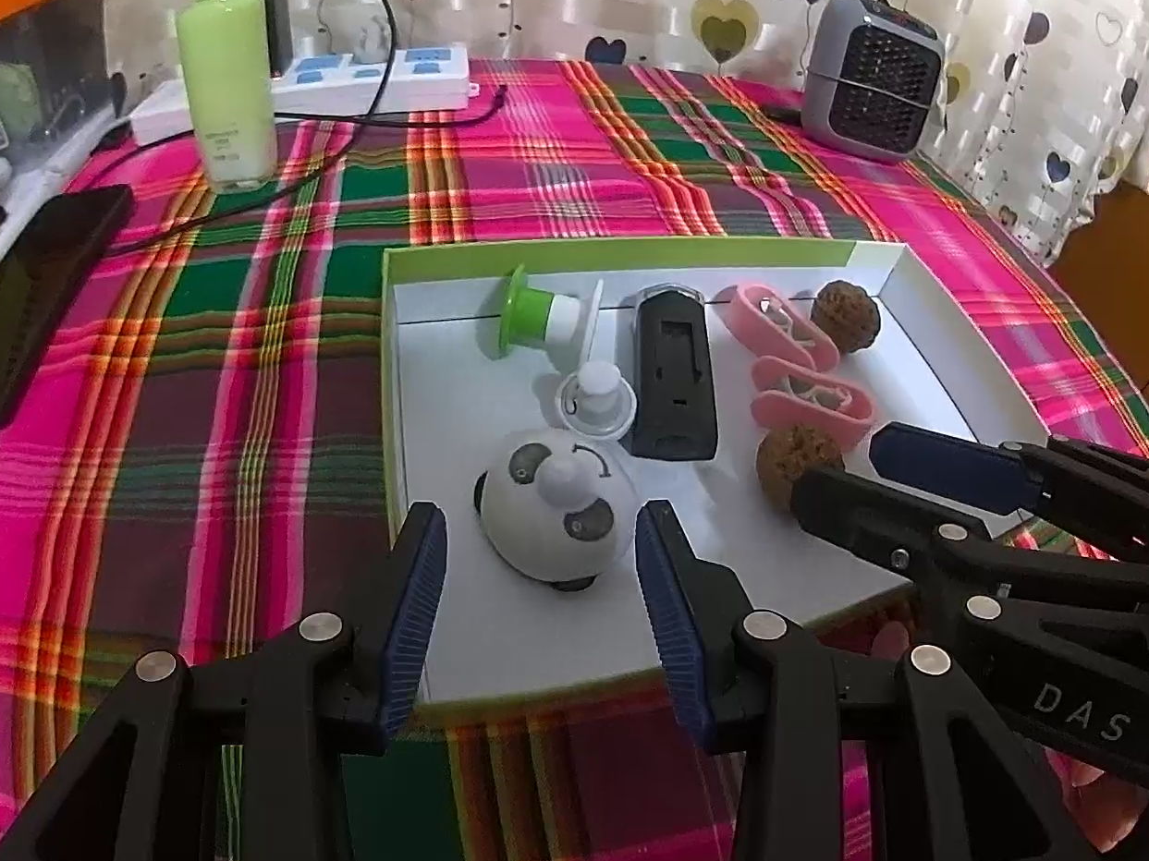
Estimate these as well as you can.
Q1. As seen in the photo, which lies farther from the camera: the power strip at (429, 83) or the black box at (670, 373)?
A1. The power strip, I'd say.

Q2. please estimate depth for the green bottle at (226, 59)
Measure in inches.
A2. Around 8.5 inches.

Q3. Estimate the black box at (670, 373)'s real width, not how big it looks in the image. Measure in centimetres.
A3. Close to 2.6 centimetres.

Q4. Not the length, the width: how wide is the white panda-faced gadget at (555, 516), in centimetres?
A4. Around 4.2 centimetres across.

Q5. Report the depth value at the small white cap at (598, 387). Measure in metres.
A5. 0.162 metres.

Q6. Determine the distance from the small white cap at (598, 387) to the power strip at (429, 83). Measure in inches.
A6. It's about 10.9 inches.

